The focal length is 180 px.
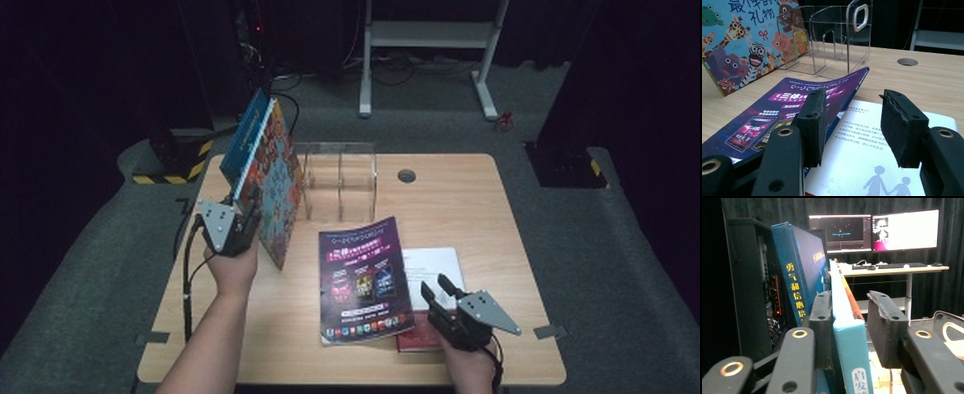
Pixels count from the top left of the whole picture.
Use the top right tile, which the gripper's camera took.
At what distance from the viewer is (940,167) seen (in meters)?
0.055

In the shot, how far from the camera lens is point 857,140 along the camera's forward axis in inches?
7.20

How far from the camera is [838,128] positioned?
201 millimetres

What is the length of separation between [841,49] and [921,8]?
1.484 meters

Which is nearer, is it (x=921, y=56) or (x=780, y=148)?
(x=780, y=148)

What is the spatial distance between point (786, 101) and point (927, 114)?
0.715 ft

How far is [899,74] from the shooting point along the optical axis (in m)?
0.384

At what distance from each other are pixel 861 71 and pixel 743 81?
247 mm

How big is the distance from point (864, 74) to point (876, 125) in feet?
0.338

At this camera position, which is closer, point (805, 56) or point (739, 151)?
point (739, 151)

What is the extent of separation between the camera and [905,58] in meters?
0.454

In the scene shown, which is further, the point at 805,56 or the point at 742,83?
the point at 805,56

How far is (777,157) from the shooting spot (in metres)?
0.058

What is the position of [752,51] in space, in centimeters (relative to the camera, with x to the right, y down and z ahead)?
(-17.1, -10.0, 38.4)

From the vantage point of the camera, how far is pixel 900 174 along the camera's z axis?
14.8 cm

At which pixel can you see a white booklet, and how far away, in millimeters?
(880, 159), 162 millimeters

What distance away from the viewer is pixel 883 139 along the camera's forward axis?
0.181m

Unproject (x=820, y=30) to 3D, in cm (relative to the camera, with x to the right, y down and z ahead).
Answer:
(-2.6, -14.0, 37.0)
